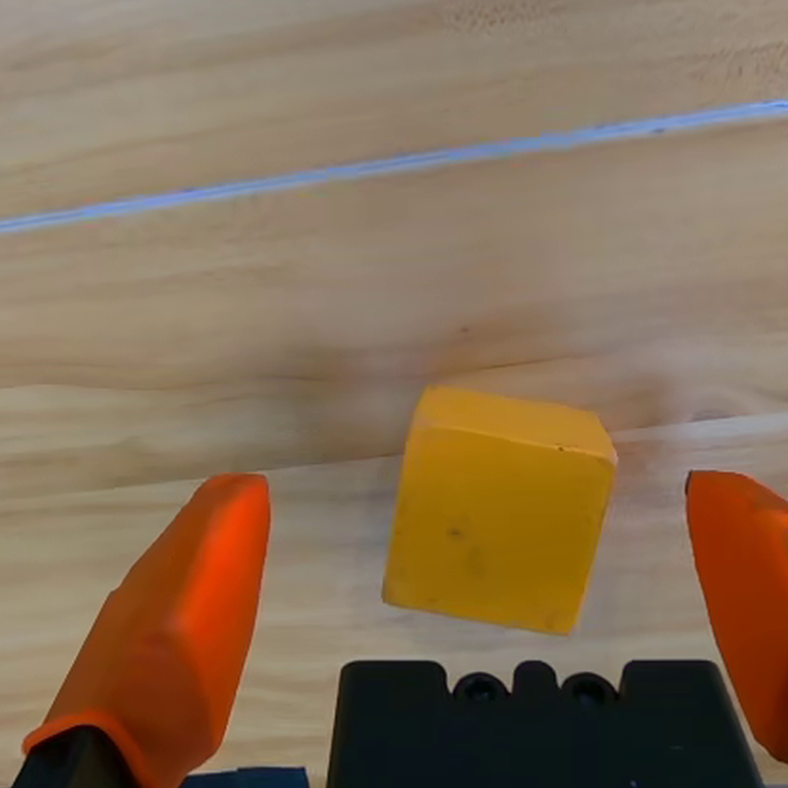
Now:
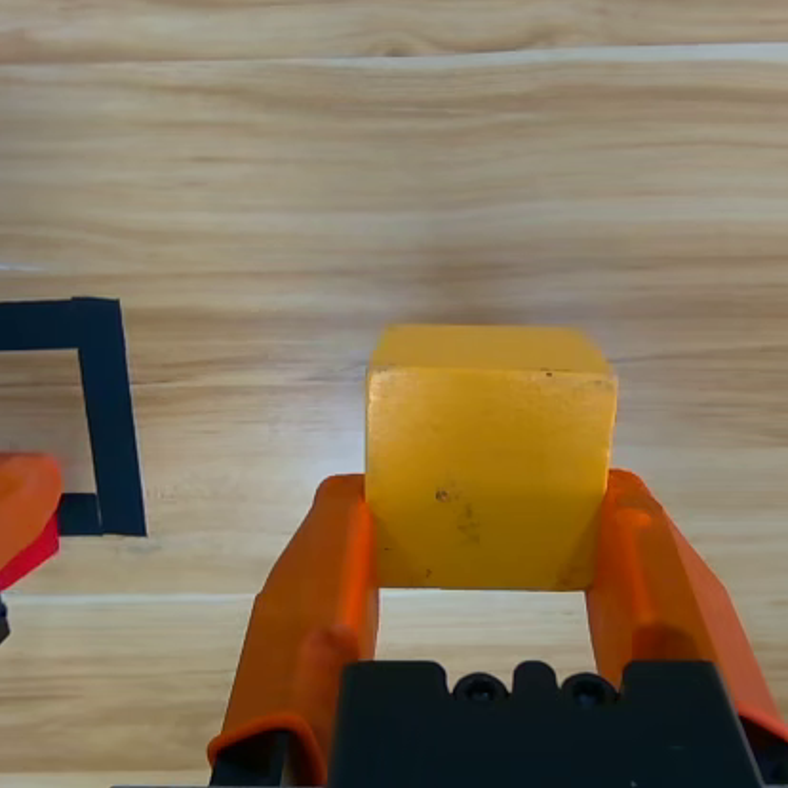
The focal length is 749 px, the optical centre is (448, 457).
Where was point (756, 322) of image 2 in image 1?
out of view
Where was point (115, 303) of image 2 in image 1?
[298, 772]
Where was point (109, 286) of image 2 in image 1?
[288, 752]
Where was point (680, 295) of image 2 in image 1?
out of view
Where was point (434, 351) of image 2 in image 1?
moved
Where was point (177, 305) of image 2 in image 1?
hidden
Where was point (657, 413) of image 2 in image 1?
out of view
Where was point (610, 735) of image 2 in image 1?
on the gripper
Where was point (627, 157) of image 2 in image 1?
out of view
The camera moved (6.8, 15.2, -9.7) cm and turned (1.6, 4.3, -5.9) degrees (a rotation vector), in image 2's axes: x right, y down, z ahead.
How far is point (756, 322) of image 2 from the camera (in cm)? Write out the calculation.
Same point in image 1: out of view, so can't triangulate
Estimated depth ≈ 30.3 cm
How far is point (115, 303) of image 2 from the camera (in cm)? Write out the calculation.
Same point in image 1: (298, 772)
Lens distortion: small
With the camera's turn undone = (298, 772) rotated by (-1.6, -4.3, 5.9) degrees = (202, 783)
Shift in y = 783 - 303 = 480 px
Pixels from centre = 783 - 457 = 326 px
Depth = (focal length * move down - pixels from centre * move ahead) / shift = (749 * 15.2 - 326 * (-9.7)) / 480 = (11384.8 - (-3162.2)) / 480 = 14547 / 480 = 30.3 cm
